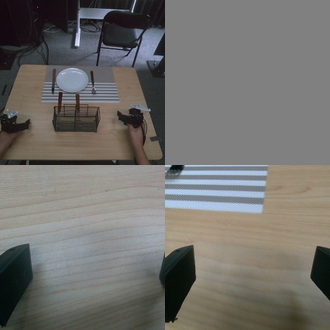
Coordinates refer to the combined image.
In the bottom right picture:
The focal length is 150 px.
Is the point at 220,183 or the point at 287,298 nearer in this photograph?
the point at 287,298

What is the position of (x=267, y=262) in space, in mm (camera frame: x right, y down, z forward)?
(18, 14, 139)

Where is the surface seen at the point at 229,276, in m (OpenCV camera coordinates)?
(-0.017, 0.026, 0.134)

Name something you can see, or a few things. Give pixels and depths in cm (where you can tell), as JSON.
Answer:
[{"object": "striped placemat", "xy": [196, 191], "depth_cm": 20.0}, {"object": "fork", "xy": [170, 170]}]

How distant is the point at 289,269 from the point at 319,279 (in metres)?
0.04

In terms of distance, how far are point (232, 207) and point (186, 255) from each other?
0.11m

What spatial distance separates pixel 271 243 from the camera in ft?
0.49

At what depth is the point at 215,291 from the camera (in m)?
0.13

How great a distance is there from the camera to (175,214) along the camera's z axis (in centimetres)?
18.0

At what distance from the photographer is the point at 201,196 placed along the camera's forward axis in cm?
19.4

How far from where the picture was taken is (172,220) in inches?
6.89

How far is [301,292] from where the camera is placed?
0.12 m

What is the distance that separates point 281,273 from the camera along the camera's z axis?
133 mm

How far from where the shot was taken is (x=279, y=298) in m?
0.12

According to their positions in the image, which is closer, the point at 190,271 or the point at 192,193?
the point at 190,271

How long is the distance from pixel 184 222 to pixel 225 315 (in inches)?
4.53

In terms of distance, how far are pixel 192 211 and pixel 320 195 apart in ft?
0.51

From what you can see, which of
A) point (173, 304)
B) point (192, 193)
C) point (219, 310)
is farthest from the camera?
point (192, 193)
